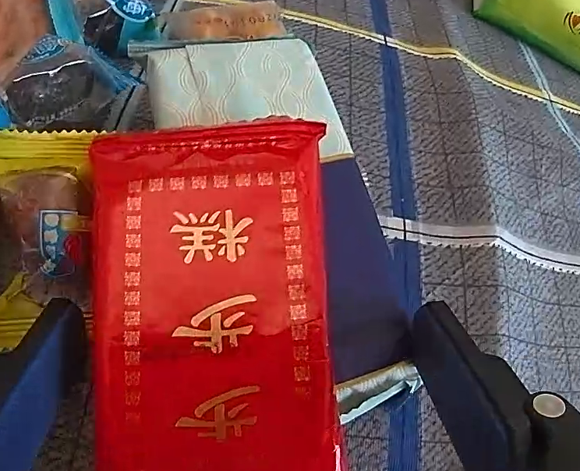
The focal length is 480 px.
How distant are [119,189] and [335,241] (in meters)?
0.057

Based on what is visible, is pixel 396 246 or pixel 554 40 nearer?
pixel 396 246

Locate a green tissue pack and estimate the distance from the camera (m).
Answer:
(568, 10), 0.230 m

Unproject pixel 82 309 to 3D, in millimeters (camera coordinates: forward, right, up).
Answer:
(109, -50, -19)

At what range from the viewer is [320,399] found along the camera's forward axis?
97 millimetres

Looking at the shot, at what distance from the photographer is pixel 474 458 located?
0.265ft

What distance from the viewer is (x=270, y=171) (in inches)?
4.45

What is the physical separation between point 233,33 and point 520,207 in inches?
5.26

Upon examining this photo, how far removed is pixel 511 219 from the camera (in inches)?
6.84

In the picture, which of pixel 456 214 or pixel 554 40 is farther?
pixel 554 40

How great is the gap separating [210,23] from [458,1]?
0.185 metres

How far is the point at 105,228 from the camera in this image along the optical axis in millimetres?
108

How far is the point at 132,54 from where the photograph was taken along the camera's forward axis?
0.466 ft

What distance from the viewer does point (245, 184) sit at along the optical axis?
0.366 ft

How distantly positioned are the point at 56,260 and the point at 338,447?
78mm

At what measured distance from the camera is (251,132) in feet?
0.391

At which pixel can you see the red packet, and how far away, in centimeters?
(214, 334), 10.1 centimeters

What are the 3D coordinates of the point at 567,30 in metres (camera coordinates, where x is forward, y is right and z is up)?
(0.238, 0.173, 0.117)
